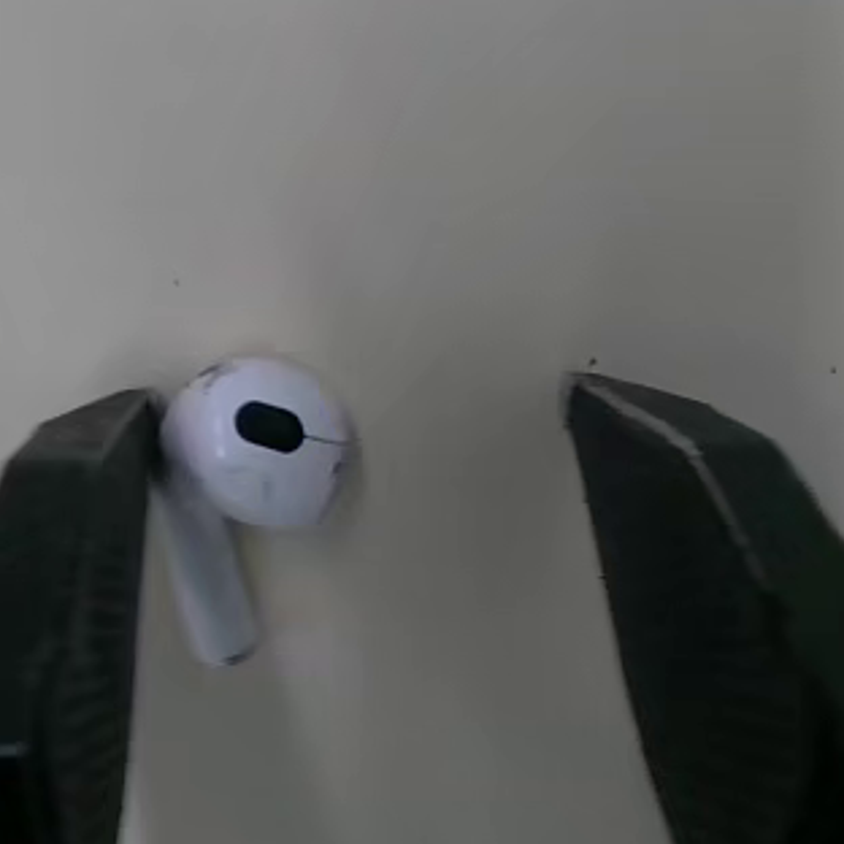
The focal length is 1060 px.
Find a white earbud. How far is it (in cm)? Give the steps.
Location: (255, 436)
Edges: (176, 594), (296, 367)
Size in pixels = sqrt((296 - 176)**2 + (594 - 367)**2) = 257 px
True size ~ 2.5 cm
Depth = focal length * true size / size in pixels = 1060 * 2.5 / 257 = 10.3 cm
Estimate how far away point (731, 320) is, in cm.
10.3
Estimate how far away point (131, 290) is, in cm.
10.0
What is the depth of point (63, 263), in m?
0.100
